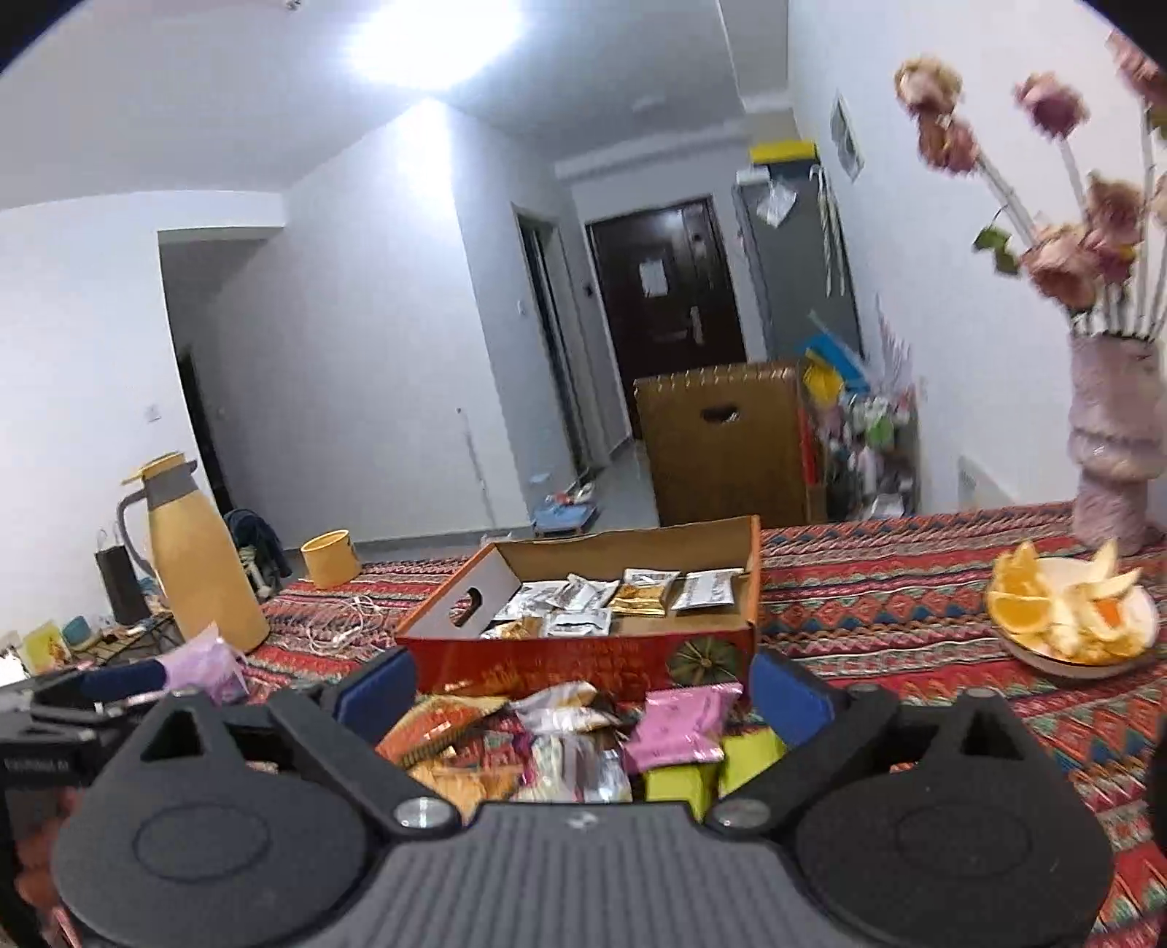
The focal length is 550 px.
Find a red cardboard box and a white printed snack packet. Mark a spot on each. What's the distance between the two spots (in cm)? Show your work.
Red cardboard box: pixel (675, 650), depth ≈ 40.1 cm
White printed snack packet: pixel (593, 617), depth ≈ 56.3 cm
Difference across the image ≈ 6.0 cm
Depth difference = 56.3 − 40.1 = 16.2 cm
Straight-line distance = √(difference across the image² + depth difference²) = √(6.0² + 16.2²) = 17.3 cm
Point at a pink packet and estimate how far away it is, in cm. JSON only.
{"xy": [683, 722], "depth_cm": 36.5}
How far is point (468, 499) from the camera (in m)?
3.210
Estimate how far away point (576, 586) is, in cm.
62.2
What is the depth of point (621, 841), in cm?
5.2
